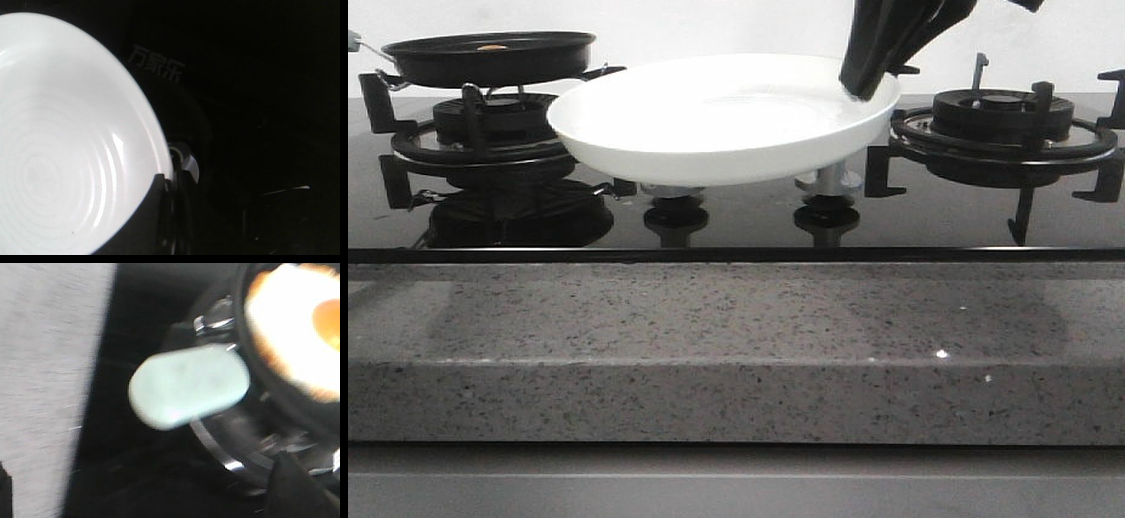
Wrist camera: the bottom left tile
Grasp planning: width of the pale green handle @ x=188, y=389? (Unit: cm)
3.5
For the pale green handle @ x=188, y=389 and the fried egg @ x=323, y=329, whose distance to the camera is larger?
fried egg
